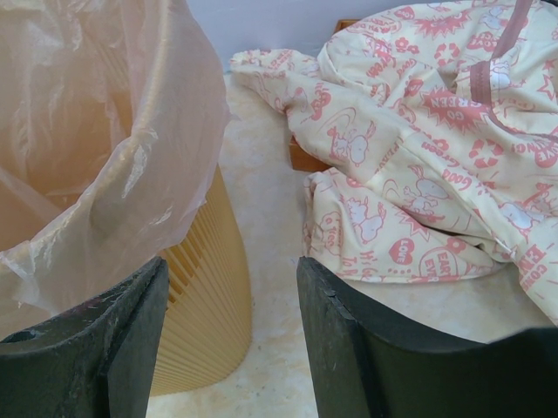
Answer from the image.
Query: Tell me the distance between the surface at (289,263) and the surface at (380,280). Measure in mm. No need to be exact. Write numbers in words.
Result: Ninety-nine millimetres
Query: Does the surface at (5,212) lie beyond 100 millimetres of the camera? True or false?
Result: True
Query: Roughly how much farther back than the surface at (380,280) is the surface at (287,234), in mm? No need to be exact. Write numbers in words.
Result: Sixty-eight millimetres
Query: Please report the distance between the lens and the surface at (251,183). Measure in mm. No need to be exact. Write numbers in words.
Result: Four hundred ninety-three millimetres
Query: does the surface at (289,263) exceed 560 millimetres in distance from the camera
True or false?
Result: False
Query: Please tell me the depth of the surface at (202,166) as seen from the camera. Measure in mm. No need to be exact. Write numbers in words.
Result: One hundred sixty-eight millimetres
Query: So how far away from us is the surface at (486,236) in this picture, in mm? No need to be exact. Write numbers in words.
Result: Three hundred forty-five millimetres
